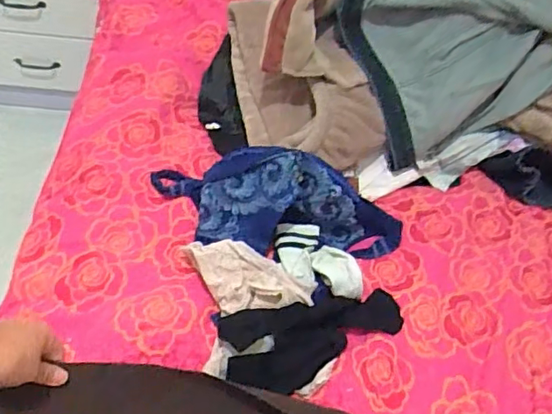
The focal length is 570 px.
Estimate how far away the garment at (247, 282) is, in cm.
78.5
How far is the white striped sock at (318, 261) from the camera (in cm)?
83.9
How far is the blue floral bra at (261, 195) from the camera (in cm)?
86.2
